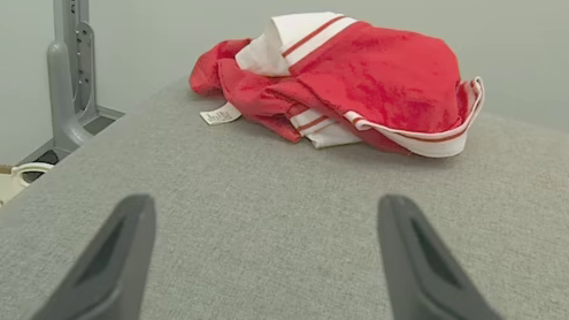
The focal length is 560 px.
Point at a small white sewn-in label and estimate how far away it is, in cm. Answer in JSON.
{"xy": [228, 112], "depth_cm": 48.6}
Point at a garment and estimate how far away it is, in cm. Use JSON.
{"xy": [340, 81], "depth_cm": 43.6}
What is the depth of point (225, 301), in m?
0.30
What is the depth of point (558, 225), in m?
0.38
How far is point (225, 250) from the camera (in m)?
0.34
